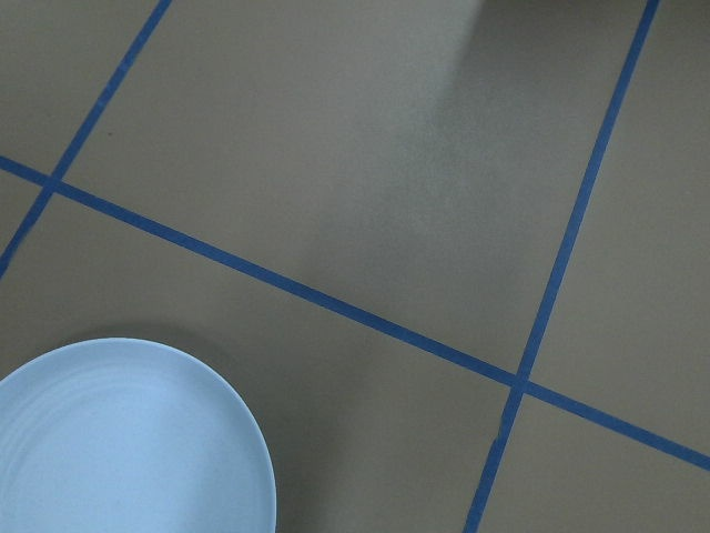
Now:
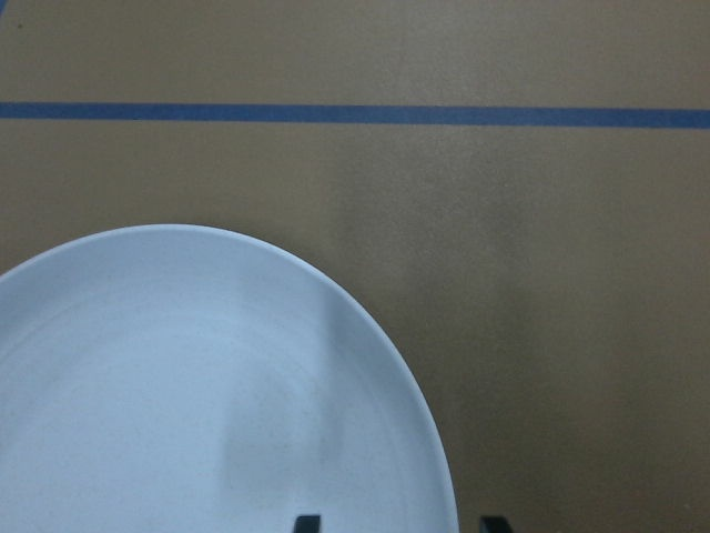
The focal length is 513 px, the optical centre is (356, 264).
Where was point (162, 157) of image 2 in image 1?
[181, 279]
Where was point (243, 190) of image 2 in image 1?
[224, 321]
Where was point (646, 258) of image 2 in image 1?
[426, 444]
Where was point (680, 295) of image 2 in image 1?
[434, 471]
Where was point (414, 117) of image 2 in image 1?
[339, 311]
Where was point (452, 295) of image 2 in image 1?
[318, 429]
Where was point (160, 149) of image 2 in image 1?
[182, 273]
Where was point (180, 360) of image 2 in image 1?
[157, 416]
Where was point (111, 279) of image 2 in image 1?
[131, 358]
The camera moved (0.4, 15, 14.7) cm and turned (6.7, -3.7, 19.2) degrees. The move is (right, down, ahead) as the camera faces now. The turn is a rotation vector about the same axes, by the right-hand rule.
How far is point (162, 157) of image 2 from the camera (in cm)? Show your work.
Same point in image 1: (181, 279)
Lens distortion: small
With the camera's turn undone = (181, 279) rotated by (-6.7, 3.7, -19.2) degrees = (239, 389)
Shift in y = 389 - 157 = 232 px
Pixels from centre = 389 - 264 = 125 px
Depth = (focal length * move down - pixels from centre * move ahead) / shift = (513 * 15 - 125 * 14.7) / 232 = (7695 - 1837.5) / 232 = 5857.5 / 232 = 25.2 cm
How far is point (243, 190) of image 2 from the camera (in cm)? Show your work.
Same point in image 1: (224, 321)
Lens distortion: small
With the camera's turn undone = (224, 321) rotated by (-6.7, 3.7, -19.2) degrees = (292, 416)
Shift in y = 416 - 190 = 226 px
Pixels from centre = 416 - 264 = 152 px
Depth = (focal length * move down - pixels from centre * move ahead) / shift = (513 * 15 - 152 * 14.7) / 226 = (7695 - 2234.4) / 226 = 5460.6 / 226 = 24.2 cm
